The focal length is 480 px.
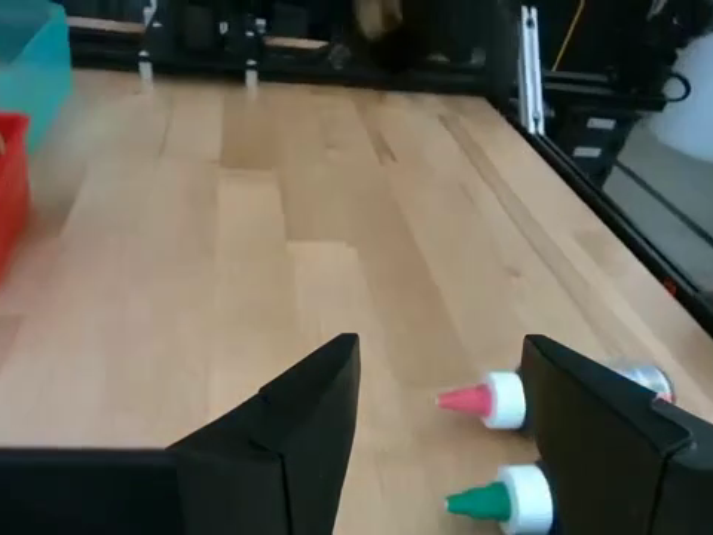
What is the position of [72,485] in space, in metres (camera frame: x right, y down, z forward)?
(-0.021, 0.016, 0.038)

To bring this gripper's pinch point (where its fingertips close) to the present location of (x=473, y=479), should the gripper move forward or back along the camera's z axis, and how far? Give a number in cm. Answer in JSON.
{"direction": "forward", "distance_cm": 11.2}

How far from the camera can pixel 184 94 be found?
1.672 feet

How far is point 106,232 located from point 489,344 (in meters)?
0.257

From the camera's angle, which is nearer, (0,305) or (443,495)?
(443,495)

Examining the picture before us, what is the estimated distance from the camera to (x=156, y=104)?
1.583 feet

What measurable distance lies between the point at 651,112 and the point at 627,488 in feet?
2.586

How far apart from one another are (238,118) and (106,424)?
1.107ft

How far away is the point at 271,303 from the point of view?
293 mm

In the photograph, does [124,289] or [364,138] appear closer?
[124,289]

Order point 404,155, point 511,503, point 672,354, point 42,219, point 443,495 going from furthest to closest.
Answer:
point 404,155
point 42,219
point 672,354
point 443,495
point 511,503

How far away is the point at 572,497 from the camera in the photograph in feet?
0.256

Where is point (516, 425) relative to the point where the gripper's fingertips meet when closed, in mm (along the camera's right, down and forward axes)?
(60, 58, 122)

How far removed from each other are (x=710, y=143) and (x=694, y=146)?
87 mm

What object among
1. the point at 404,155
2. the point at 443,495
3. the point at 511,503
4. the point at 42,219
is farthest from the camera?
the point at 404,155

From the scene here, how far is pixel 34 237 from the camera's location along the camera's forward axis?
1.037 ft

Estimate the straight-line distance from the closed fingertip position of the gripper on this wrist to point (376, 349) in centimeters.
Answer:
16.9

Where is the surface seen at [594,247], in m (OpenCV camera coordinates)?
(0.198, -0.017, 0.385)

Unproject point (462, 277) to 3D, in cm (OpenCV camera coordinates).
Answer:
(7.5, 0.7, 33.4)

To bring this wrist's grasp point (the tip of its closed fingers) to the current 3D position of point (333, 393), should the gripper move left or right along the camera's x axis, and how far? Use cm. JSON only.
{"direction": "left", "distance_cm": 2.3}

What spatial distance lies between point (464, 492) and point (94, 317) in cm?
21.2

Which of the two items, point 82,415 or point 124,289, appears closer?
point 82,415

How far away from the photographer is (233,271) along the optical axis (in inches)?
12.28

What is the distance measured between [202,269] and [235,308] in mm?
41

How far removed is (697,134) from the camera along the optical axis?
2795mm

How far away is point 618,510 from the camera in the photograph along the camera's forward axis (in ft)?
0.210

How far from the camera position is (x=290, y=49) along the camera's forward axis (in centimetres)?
59.5
